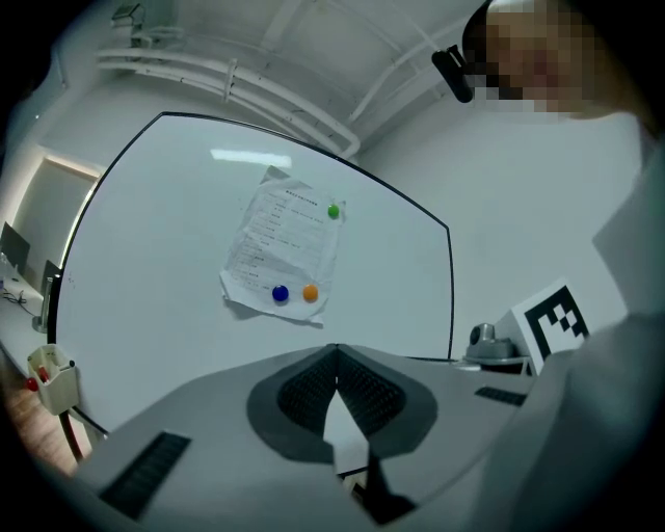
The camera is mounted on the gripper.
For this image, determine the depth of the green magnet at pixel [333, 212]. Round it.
36 cm.

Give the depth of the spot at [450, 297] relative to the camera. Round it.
51 cm.

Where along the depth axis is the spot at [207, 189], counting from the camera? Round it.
26 cm.

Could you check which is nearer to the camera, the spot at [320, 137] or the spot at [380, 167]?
The spot at [320, 137].

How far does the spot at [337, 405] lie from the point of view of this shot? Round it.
27 cm.

